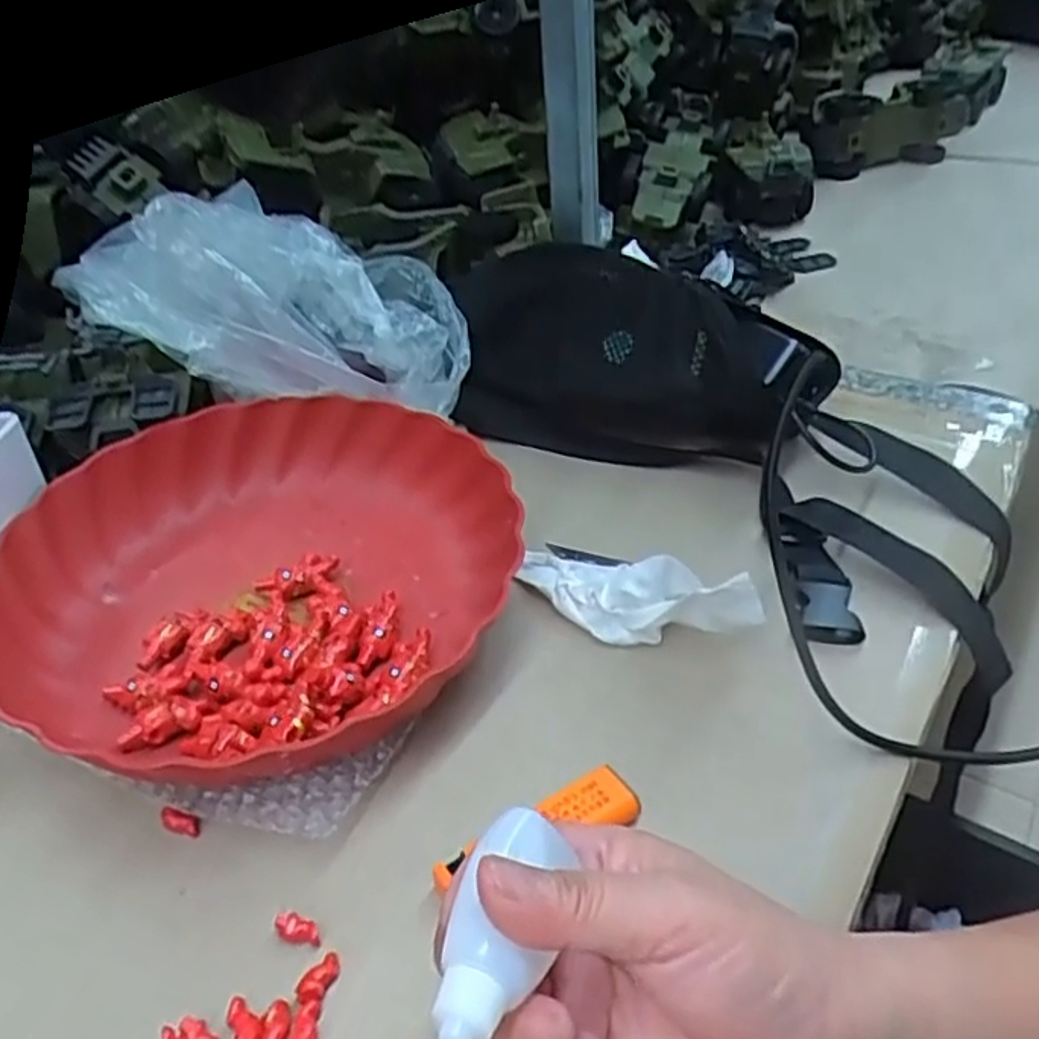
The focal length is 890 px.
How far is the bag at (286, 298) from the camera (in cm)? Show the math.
Endpoints: (91, 246), (453, 410)
Physical size ≈ 23.7 cm
Size in pixels = sqrt((453 - 91)^2 + (410 - 246)^2) = 397 px
Distance from the camera = focal length * physical size / size in pixels = 890 * 23.7 / 397 = 53.1 cm
